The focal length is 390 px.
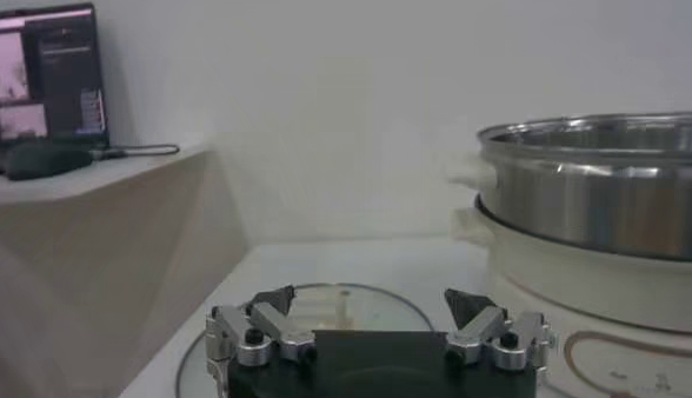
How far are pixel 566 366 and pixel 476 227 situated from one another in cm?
13.7

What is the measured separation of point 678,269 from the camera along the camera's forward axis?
9.64 inches

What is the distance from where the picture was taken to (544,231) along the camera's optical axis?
301mm

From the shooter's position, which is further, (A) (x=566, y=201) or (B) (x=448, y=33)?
(B) (x=448, y=33)

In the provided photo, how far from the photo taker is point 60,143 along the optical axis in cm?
72.6

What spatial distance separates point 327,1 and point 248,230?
1.441ft

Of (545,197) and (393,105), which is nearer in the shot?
(545,197)

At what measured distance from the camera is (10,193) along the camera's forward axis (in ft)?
1.37

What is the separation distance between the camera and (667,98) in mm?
624

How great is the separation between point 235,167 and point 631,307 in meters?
0.65

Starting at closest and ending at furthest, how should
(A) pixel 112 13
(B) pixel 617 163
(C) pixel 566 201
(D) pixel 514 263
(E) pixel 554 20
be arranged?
(B) pixel 617 163, (C) pixel 566 201, (D) pixel 514 263, (E) pixel 554 20, (A) pixel 112 13

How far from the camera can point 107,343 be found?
0.89 meters

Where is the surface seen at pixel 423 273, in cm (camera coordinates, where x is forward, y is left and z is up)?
(55.5, -11.1, -10.7)

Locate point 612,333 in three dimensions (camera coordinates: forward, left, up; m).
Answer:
(0.283, -0.200, -0.101)

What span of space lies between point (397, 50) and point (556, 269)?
474 millimetres

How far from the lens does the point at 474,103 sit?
0.65 m

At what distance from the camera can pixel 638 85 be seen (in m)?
0.62
